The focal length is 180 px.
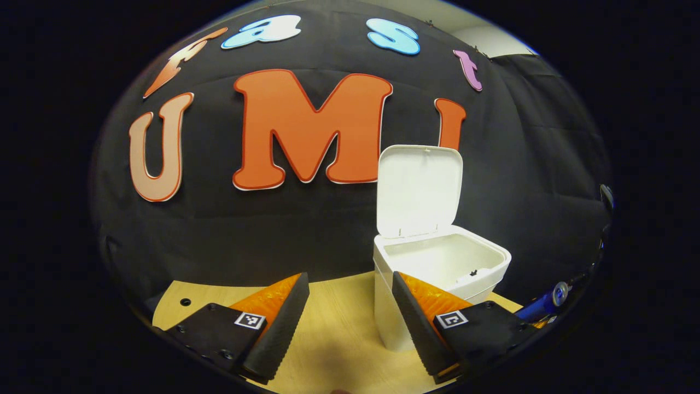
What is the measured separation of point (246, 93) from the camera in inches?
5.56

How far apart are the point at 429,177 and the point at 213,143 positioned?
255mm

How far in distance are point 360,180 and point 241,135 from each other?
6.49 inches

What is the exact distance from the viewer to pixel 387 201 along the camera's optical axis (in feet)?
0.581

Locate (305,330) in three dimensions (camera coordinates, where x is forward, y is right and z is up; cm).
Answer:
(19.3, -6.7, -22.8)

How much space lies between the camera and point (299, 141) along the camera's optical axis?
18.7 cm

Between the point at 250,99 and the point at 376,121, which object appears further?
the point at 376,121

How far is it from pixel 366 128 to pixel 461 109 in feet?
0.732

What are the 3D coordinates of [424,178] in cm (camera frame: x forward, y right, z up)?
(17.6, 8.1, 2.7)

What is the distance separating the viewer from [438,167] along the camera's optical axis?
0.571ft

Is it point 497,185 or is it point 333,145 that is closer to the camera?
point 333,145

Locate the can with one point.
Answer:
(544, 302)

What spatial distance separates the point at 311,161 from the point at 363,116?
93 mm

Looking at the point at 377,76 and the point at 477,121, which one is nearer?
the point at 377,76

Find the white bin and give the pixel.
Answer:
[432, 273]

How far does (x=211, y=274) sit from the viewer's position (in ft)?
0.685

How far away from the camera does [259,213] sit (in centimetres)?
20.7

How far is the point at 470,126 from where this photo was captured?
0.266 m

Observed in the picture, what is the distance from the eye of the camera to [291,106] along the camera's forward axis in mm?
167

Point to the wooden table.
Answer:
(333,339)
